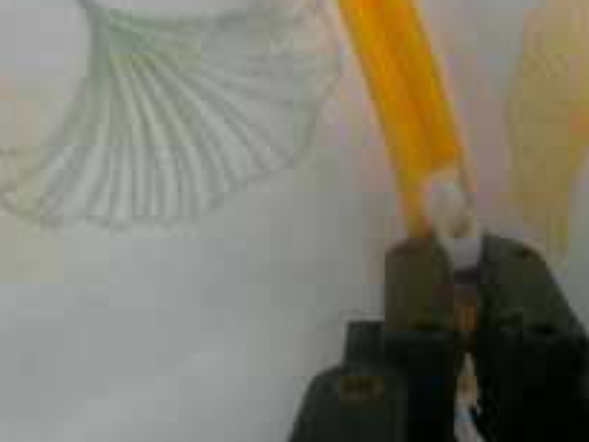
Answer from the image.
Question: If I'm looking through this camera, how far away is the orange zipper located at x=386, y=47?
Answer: The picture puts the orange zipper located at x=386, y=47 at a depth of 4.1 in.

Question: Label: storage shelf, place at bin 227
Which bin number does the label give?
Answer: The label gives bin 227.

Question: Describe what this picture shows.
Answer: A dark gripper is at the white pull of a yellow-orange zipper on pale fabric printed with green and yellow fan-shaped leaves.

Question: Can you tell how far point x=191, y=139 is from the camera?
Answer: The camera is separated from point x=191, y=139 by 5.0 in.

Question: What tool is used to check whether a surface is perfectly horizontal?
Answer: A spirit level

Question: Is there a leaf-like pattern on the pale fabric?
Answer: Yes, the pale fabric has a fan-shaped leaf pattern on it.

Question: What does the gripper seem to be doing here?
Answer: It seems to be gripping a zipper pull to open or close the zipper.

